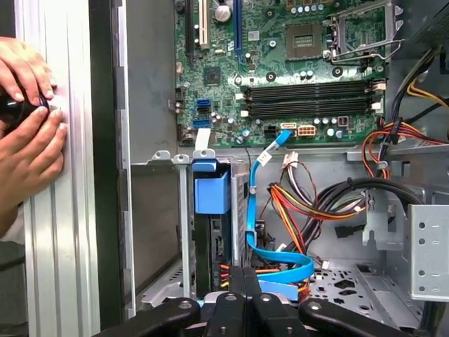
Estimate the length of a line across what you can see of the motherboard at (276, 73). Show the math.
Physical size ≈ 24.7 cm
Edge pixels: (176, 73), (386, 73)
Size in the image = 386 − 176 = 210 px
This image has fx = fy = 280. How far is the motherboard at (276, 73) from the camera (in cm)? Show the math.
Depth = focal length × physical size ÷ size in the image = 280 × 24.7 ÷ 210 = 32.9 cm
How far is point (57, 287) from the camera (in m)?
0.43
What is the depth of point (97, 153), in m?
0.21
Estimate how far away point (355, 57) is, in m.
0.30
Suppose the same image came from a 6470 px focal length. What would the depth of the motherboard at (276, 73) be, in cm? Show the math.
Depth = focal length × physical size ÷ size in the image = 6470 × 24.7 ÷ 210 = 761.0 cm
